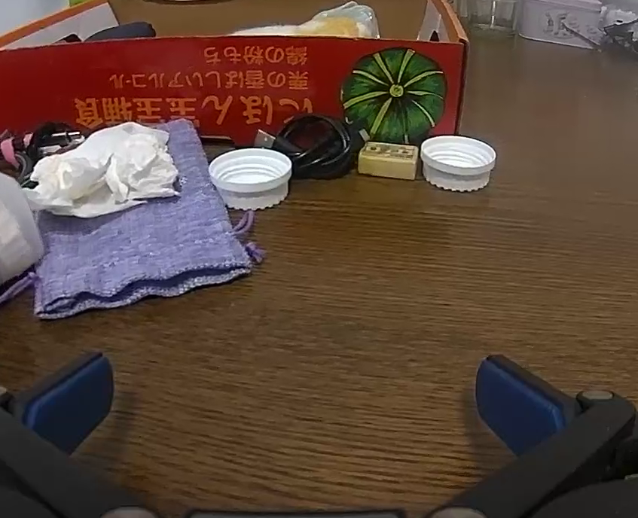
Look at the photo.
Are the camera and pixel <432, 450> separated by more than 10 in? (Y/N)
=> N
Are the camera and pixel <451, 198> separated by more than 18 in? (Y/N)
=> N
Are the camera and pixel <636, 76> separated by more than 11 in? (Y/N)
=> Y
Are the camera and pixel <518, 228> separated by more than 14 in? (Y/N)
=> N
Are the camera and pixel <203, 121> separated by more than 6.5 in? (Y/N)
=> Y
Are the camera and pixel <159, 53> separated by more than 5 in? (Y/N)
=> Y
